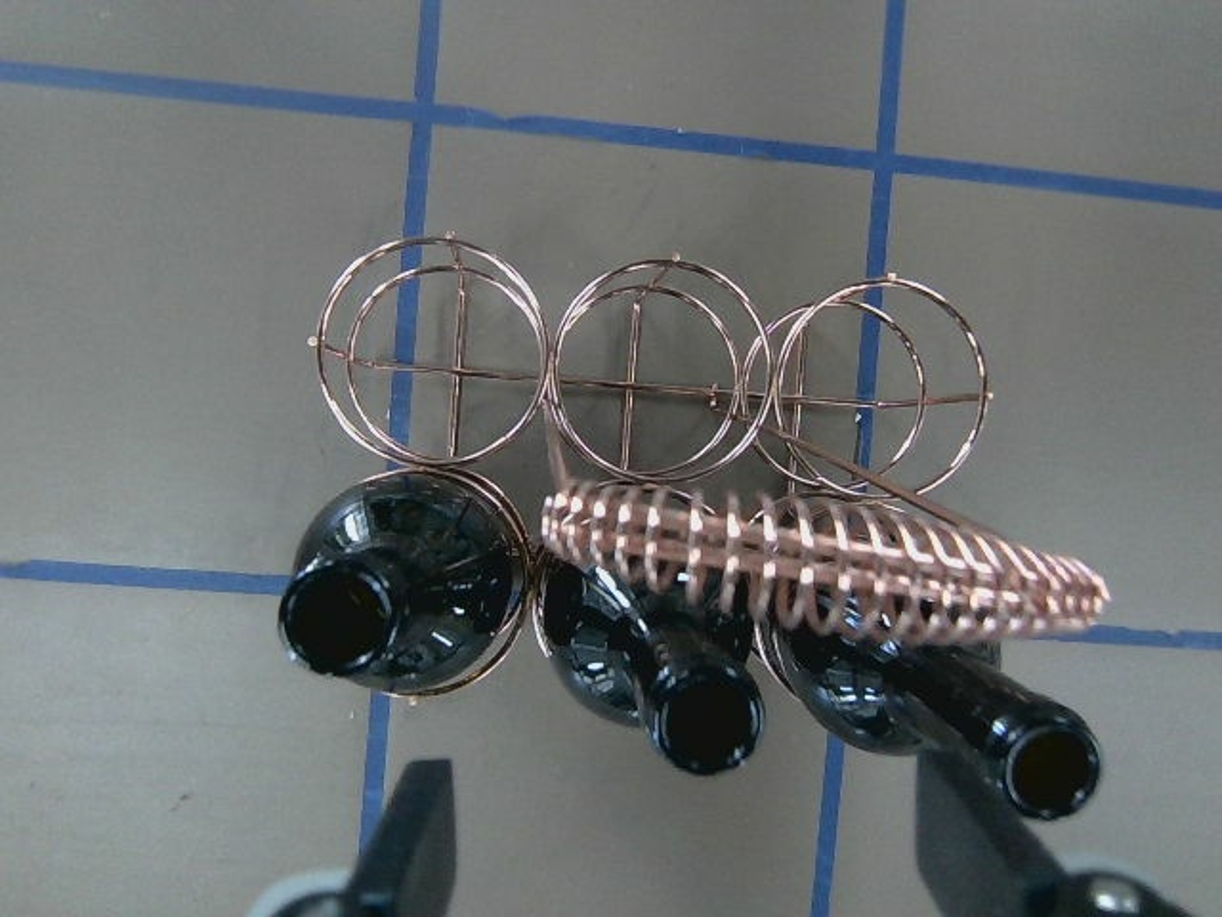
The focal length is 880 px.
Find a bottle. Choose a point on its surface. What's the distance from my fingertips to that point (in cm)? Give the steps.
Where the fingertips would meet: pixel (682, 784), depth ≈ 16.0 cm
Bottle: pixel (363, 591), depth ≈ 19.1 cm
Ahead = object depth - fingertip depth = 19.1 - 16.0 = 3.1 cm
Right of the fingertips ≈ -6.7 cm
Down from the fingertips ≈ -3.0 cm
Distance = sqrt(ahead^2 + right^2 + down^2) = sqrt(3.1^2 + (-6.7)^2 + (-3.0)^2) = 8.0 cm
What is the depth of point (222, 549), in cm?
43.4
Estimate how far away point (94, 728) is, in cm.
43.2
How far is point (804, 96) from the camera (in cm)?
44.9
